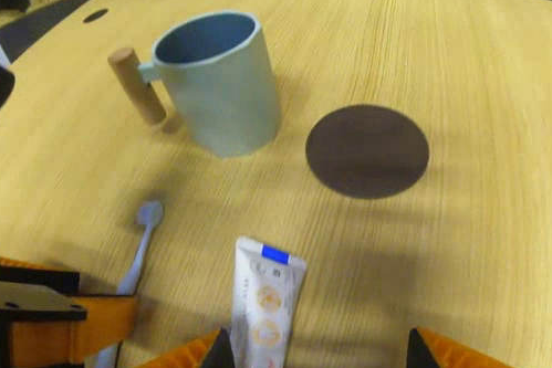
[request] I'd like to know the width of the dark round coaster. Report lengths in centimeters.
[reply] ~9.3 centimeters
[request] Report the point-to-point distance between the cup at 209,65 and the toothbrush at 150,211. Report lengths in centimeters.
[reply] ~13.5 centimeters
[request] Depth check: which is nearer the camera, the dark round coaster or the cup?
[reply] the cup
